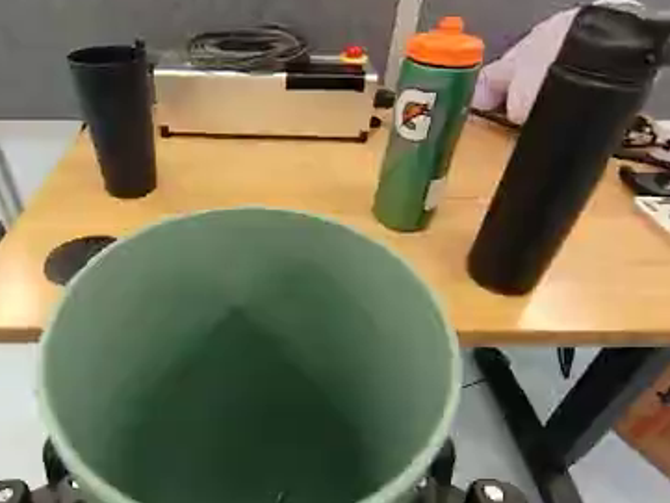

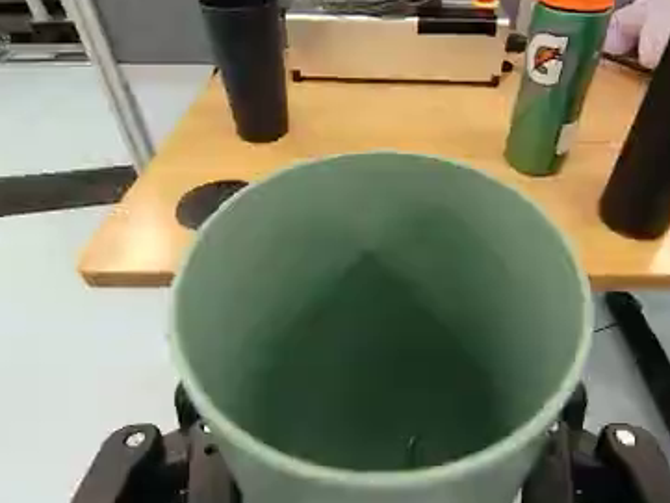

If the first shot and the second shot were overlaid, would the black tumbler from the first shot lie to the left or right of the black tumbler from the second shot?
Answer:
left
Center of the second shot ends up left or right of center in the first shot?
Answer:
left
